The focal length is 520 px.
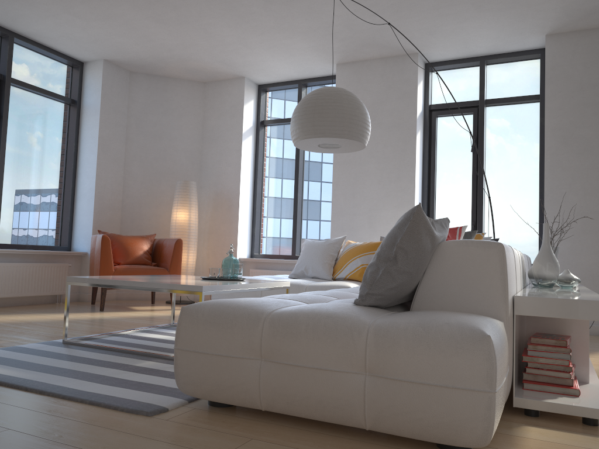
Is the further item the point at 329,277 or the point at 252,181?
the point at 252,181

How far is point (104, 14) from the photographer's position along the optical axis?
5.24 m

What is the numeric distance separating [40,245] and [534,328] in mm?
5587

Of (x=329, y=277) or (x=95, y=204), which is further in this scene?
(x=95, y=204)

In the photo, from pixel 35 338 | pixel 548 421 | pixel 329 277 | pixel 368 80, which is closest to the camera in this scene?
pixel 548 421

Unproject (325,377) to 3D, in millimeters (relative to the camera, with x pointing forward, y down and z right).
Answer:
(1825, 538, 92)

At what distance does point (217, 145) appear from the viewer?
6.99 m

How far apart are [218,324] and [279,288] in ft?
5.66

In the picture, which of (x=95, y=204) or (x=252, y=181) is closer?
(x=95, y=204)

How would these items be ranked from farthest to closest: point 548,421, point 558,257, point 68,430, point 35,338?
point 558,257 > point 35,338 > point 548,421 > point 68,430

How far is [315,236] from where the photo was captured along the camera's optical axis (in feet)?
22.2

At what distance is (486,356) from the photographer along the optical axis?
1604mm

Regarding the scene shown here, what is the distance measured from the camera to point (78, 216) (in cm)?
643

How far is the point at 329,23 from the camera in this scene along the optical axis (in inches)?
206

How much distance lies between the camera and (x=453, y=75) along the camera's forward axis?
20.2ft

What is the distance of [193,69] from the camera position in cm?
670

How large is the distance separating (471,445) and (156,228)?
5.81 meters

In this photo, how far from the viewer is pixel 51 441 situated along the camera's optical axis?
5.51 ft

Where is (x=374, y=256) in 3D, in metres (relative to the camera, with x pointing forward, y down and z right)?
(2.20, 0.14, 0.32)

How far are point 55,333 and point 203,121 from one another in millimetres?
4005

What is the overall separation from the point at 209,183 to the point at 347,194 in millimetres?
1991

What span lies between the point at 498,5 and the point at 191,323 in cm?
423

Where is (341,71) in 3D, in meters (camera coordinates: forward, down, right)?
(6.27, -1.85, 0.51)
